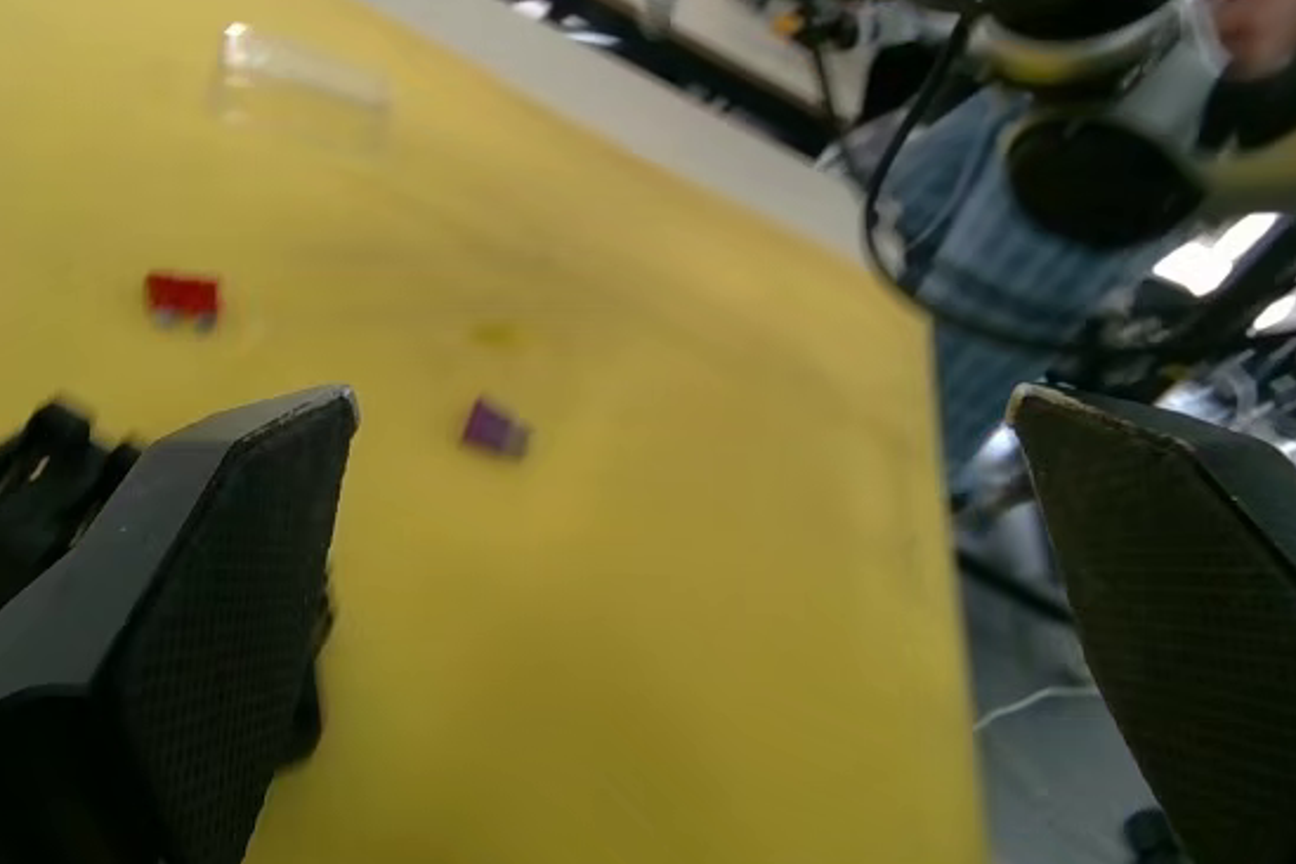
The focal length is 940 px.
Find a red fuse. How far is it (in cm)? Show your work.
Position in the image: (180, 293)
Endpoints: (145, 294), (219, 305)
Size in pixels = √((219 - 145)² + (305 - 294)²) = 75 px
Actual size ≈ 1.9 cm
Depth = focal length · actual size / size in pixels = 940 · 1.9 / 75 = 23.8 cm
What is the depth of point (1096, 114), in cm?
32.4
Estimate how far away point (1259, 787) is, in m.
0.065
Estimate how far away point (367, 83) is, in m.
0.399
